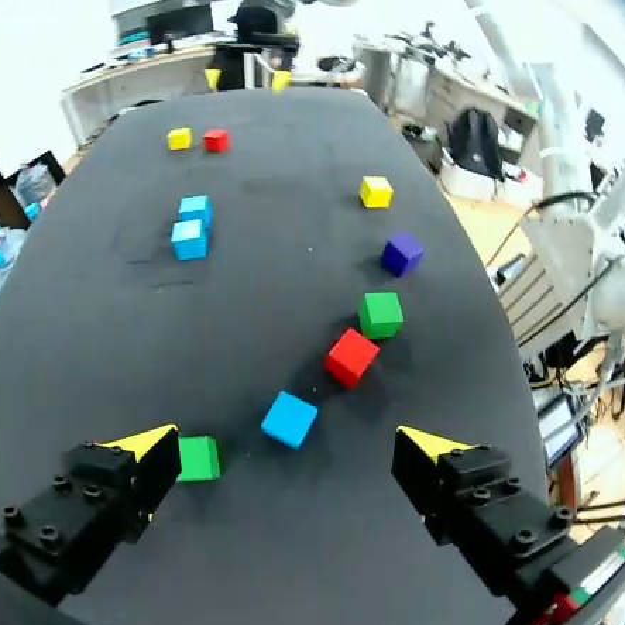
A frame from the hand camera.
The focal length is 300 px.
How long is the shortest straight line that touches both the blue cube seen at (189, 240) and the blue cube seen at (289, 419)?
17.2 cm
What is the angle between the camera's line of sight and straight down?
32°
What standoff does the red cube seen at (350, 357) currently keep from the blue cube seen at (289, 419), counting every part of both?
3.7 cm
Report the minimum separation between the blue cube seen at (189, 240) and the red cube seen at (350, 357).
16.8 cm
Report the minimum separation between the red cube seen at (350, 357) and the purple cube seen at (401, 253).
9.9 cm
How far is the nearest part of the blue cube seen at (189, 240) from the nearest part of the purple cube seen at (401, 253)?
18.3 cm
